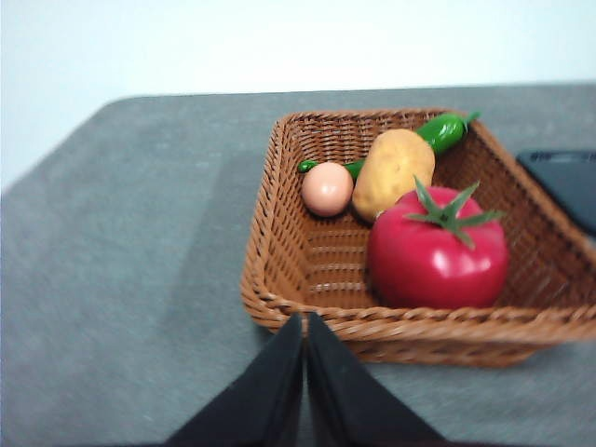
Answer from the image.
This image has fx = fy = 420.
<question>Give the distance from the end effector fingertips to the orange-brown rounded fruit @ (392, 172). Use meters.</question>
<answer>Roughly 0.212 meters.</answer>
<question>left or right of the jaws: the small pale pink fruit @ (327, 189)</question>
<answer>Right, judging by the image.</answer>
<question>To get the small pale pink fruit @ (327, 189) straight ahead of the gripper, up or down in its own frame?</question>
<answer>Shift down.</answer>
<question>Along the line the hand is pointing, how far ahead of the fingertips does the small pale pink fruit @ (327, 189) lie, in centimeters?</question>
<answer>It's 22.1 centimeters.</answer>
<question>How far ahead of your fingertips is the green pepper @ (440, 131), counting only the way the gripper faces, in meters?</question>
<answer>Close to 0.287 meters.</answer>
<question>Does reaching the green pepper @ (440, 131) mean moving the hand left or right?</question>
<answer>Confirmed: right.</answer>
